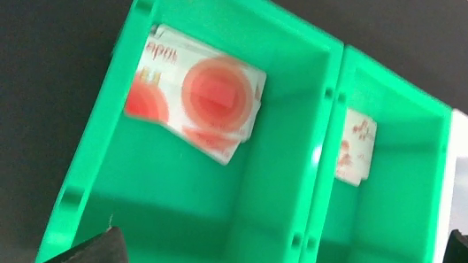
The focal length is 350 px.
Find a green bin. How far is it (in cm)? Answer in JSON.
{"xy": [213, 230], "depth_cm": 24.4}
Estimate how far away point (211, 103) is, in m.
0.242
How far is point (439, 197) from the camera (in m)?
0.261
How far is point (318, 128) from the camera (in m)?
0.204
